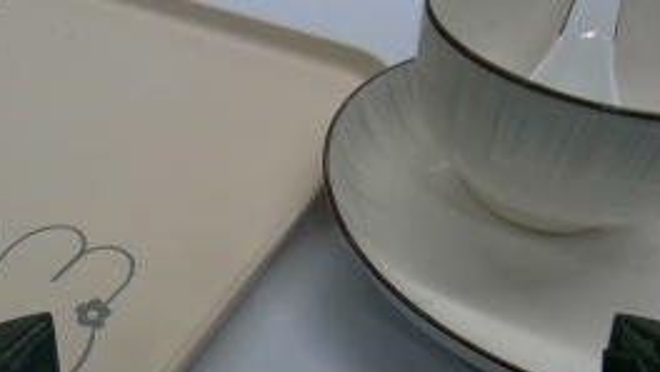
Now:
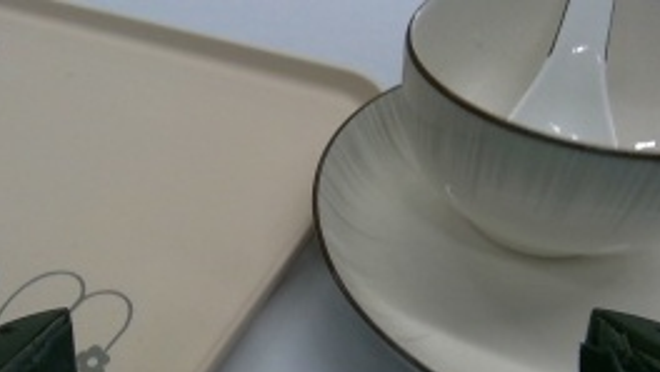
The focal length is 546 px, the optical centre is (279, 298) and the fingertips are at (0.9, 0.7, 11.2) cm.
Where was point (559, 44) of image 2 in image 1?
[569, 26]
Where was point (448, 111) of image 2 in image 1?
[467, 73]
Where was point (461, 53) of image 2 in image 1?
[476, 26]
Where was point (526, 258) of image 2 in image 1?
[530, 234]
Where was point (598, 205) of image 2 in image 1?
[609, 173]
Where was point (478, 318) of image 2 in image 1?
[484, 287]
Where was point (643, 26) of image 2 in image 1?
[650, 14]
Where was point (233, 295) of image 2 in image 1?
[239, 254]
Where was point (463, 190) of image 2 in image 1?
[475, 157]
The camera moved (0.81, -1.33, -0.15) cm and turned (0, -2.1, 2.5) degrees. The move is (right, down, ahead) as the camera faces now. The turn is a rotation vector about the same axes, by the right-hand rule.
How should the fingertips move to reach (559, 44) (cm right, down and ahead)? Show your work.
In image 1: (569, 26)
Lens distortion: small
Corrected for the turn = (569, 26) rotated by (0, 2.1, -2.5) degrees = (583, 7)
Parallax in y = 7 - 44 = -37 px
Pixels from centre = 7 - 298 = -291 px
Depth = (focal length * move down - pixels from centre * move ahead) / parallax = (546 * (-1.33) - (-291) * (-0.15)) / (-37) = (-726.18 - 43.65) / (-37) = -769.83 / (-37) = 20.8 cm
Right of the camera: about 10.8 cm
Down from the camera: about -9.8 cm
From the fingertips = (right, down, depth) - fingertips = (10.8, -9.8, 20.8) - (0.9, 0.7, 11.2) = (9.9, -10.5, 9.6) cm
Is that point where the fingertips would close? no
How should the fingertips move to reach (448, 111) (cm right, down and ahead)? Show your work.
In image 1: (467, 73)
Lens distortion: small
Corrected for the turn = (467, 73) rotated by (0, 2.1, -2.5) degrees = (479, 62)
Parallax in y = 62 - 111 = -49 px
Pixels from centre = 62 - 298 = -236 px
Depth = (focal length * move down - pixels from centre * move ahead) / parallax = (546 * (-1.33) - (-236) * (-0.15)) / (-49) = (-726.18 - 35.4) / (-49) = -761.58 / (-49) = 15.5 cm
Right of the camera = (x - centre x) * depth / focal length = (448 - 279) * 15.5 / 546 = 4.8 cm
Down from the camera = (y - centre y) * depth / focal length = (111 - 298) * 15.5 / 546 = -5.3 cm
From the fingertips = (right, down, depth) - fingertips = (4.8, -5.3, 15.5) - (0.9, 0.7, 11.2) = (3.9, -6.0, 4.3) cm
Is that point where the fingertips would close? no
